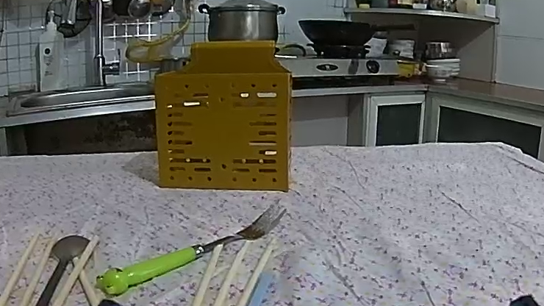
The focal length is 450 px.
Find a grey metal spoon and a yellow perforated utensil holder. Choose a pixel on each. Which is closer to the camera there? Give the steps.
Grey metal spoon: pixel (51, 287), depth ≈ 27.8 cm
Yellow perforated utensil holder: pixel (224, 126), depth ≈ 48.7 cm
Comparison: 27.8 < 48.7
Closer: grey metal spoon
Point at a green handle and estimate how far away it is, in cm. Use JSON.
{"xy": [180, 258], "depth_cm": 32.7}
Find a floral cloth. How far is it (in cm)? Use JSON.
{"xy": [459, 243], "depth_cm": 36.9}
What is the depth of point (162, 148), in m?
0.494
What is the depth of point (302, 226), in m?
0.405
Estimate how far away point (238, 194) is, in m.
0.481
